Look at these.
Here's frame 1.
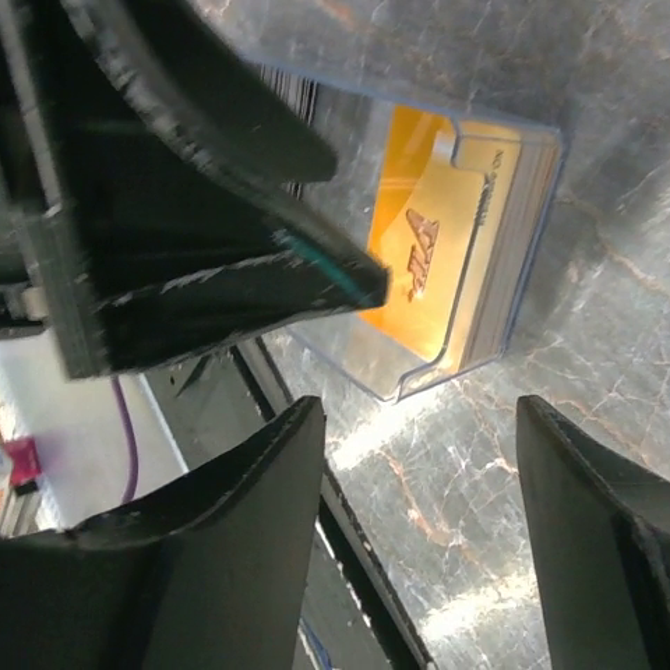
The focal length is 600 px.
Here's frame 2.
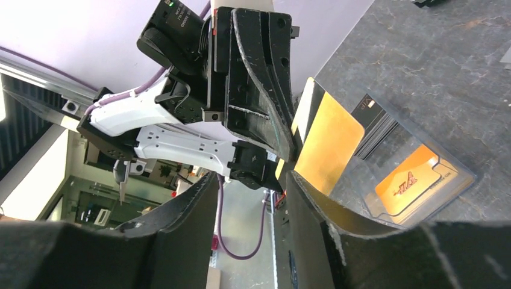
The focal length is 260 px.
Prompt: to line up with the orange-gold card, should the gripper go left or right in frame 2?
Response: right

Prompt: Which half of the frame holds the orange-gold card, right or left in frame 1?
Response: right

